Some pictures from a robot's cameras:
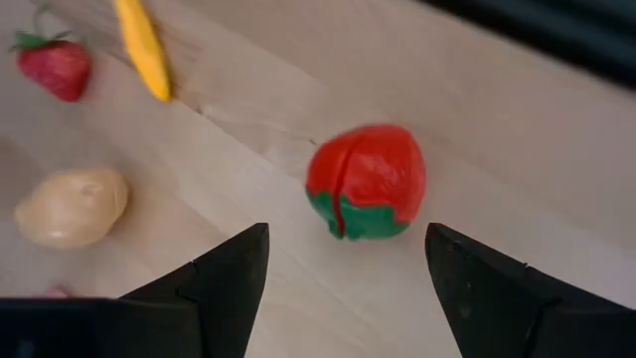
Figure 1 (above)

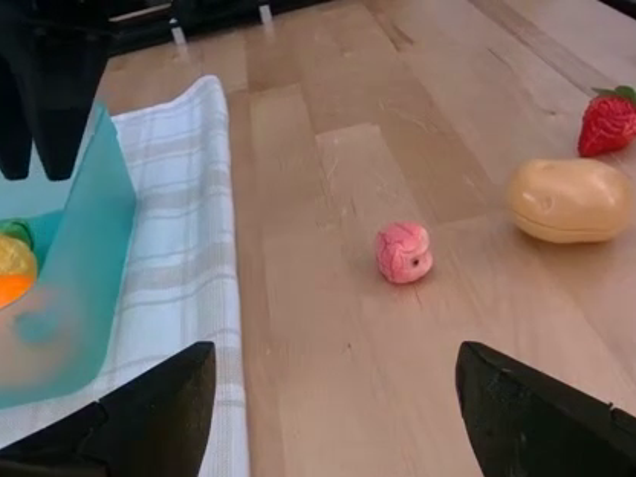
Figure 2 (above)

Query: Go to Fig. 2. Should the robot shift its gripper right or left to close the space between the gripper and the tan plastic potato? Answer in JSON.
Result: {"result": "right"}
